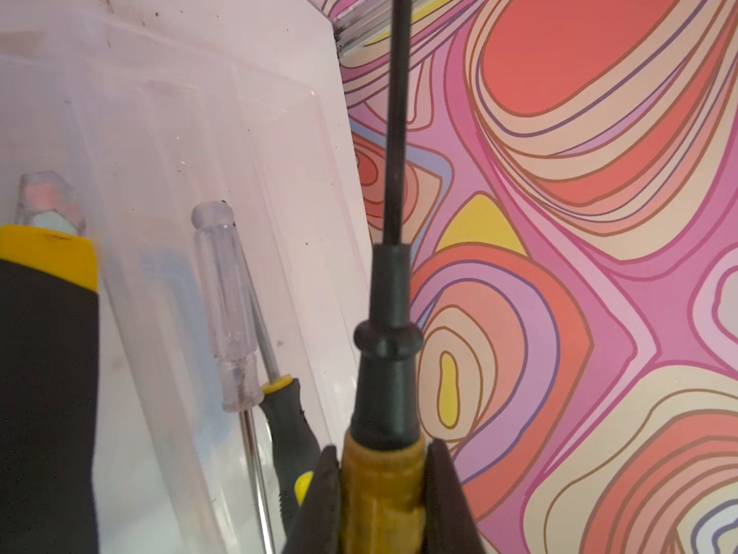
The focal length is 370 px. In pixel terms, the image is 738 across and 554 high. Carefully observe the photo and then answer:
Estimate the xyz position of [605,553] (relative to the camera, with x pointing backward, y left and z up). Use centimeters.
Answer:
(-41.8, -26.0, -28.4)

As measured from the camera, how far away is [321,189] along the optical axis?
0.418 metres

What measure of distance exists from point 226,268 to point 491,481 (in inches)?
18.46

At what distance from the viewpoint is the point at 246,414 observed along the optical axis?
14.5 centimetres

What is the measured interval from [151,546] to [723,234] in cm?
52.2

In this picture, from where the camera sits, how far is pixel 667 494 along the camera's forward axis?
0.386 m

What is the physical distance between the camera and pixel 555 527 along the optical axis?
444mm

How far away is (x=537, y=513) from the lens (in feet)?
1.491

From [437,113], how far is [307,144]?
207 millimetres

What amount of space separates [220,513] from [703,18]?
1.956 ft

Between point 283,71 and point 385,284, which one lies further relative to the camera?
point 283,71

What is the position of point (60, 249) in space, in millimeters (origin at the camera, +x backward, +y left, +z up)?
(-127, 107, 9)

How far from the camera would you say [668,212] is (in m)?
0.379

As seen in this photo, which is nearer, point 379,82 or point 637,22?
point 637,22

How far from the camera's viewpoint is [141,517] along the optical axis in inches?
8.29

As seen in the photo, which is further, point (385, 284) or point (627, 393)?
point (627, 393)

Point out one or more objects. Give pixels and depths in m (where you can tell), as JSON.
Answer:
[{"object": "yellow-and-black knife", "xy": [28, 381], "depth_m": 0.113}, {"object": "clear-handled screwdriver", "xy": [227, 312]}, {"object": "long screwdriver", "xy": [385, 369], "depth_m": 0.081}, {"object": "small black-and-yellow screwdriver", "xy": [286, 422], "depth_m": 0.154}]

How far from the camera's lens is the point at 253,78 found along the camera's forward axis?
354 millimetres
